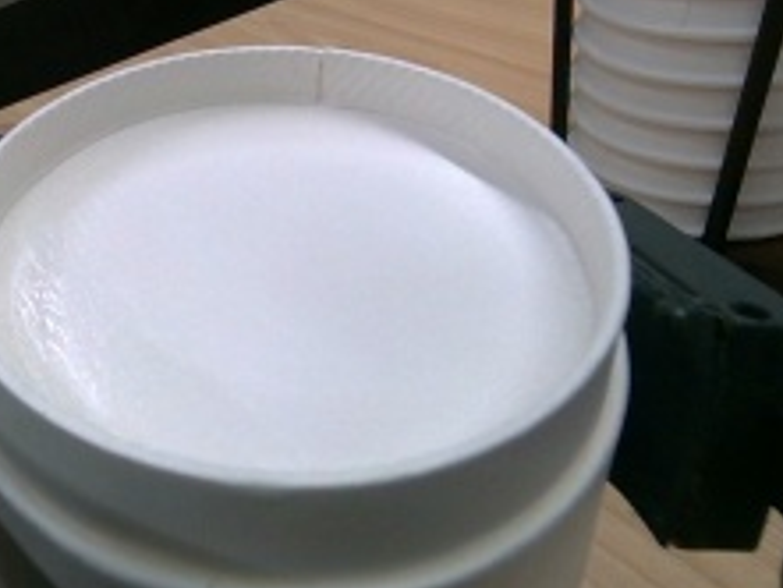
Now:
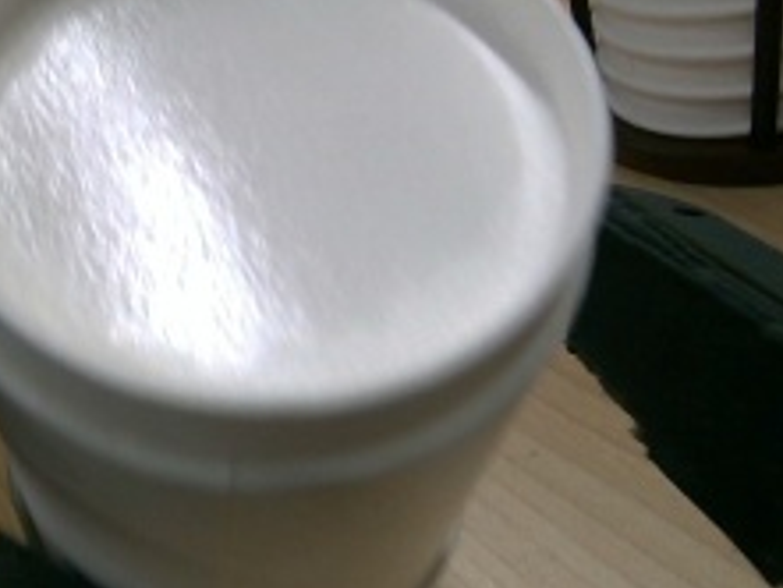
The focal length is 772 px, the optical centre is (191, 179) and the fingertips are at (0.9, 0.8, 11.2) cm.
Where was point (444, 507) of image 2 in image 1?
out of view
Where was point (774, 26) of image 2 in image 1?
[744, 146]
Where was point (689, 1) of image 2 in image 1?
[668, 109]
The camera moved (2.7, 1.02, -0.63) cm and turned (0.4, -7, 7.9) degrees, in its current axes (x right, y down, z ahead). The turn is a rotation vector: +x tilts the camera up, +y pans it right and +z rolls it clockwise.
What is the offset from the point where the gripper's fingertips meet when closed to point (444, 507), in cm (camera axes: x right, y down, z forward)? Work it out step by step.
Match in image 1: out of view, so can't triangulate
Depth ~ 8.1 cm
Right of the camera = (x - centre x) * depth / focal length = (444 - 191) * 8.1 / 772 = 2.7 cm
Down from the camera = (y - centre y) * depth / focal length = (507 - 179) * 8.1 / 772 = 3.4 cm
From the fingertips = (right, down, depth) - fingertips = (2.7, 3.4, 8.1) - (0.9, 0.8, 11.2) = (1.8, 2.6, -3.1) cm
Is that point where the fingertips would close? maybe
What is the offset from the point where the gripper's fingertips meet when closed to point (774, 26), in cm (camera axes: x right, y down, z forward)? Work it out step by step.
Match in image 1: (744, 146)
Lens distortion: small
With the camera's turn undone = (744, 146) rotated by (-0.4, 7, -7.9) degrees = (890, 58)
Disparity in x = 890 - 774 = 116 px
Pixels from centre = 890 - 191 = 699 px
Depth = (focal length * move right - pixels from centre * move ahead) / disparity = (772 * 2.7 - 699 * (-0.63)) / 116 = (2084.4 - (-440.37)) / 116 = 2524.77 / 116 = 21.8 cm
Right of the camera ~ 16.7 cm
Down from the camera ~ -4.4 cm
From the fingertips = (right, down, depth) - fingertips = (16.7, -4.4, 21.8) - (0.9, 0.8, 11.2) = (15.8, -5.2, 10.6) cm
Is that point where the fingertips would close? no
